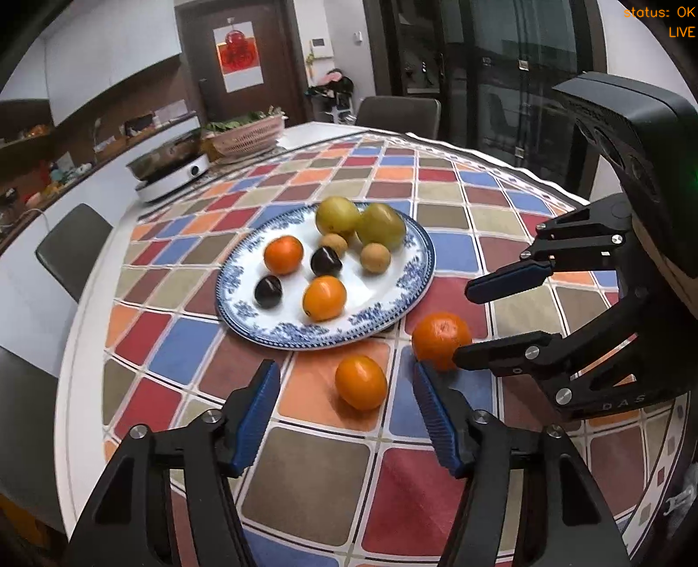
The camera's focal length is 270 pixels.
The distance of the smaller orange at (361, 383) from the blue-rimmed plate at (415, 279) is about 11 centimeters.
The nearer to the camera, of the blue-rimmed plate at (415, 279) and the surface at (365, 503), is the surface at (365, 503).
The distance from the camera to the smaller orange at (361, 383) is 15 centimeters.
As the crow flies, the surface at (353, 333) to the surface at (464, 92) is 167 centimeters.
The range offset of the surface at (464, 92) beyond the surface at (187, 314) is 87 centimeters.
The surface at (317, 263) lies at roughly 23 centimeters from the camera.
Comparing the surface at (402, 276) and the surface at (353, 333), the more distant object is the surface at (402, 276).
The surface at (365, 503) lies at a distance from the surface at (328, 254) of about 19 centimeters.
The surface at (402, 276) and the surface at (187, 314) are 21 centimeters apart.
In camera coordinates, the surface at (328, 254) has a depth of 23 centimeters.
